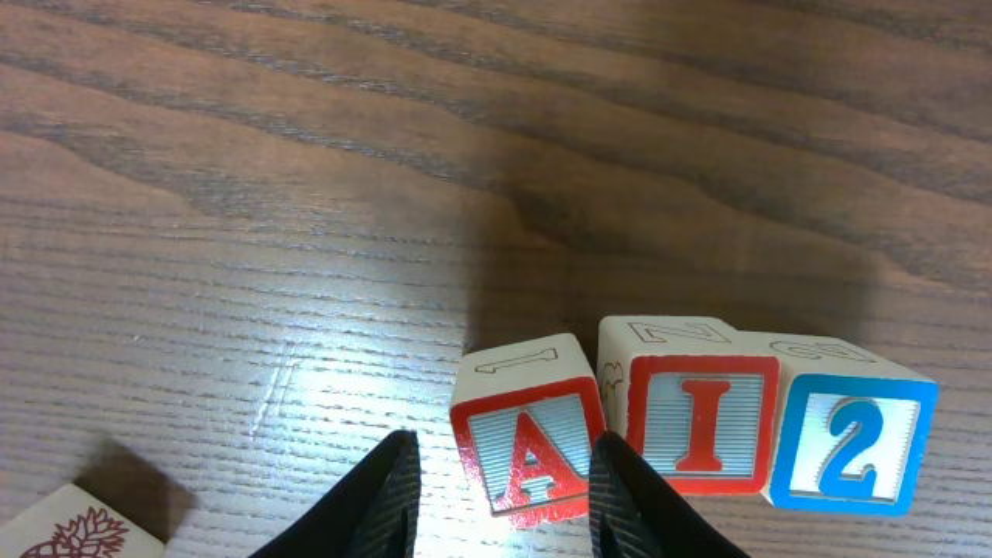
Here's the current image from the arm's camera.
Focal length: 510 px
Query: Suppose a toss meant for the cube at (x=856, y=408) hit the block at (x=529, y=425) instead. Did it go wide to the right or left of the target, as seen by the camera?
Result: left
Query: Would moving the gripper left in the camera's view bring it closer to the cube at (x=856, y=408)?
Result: no
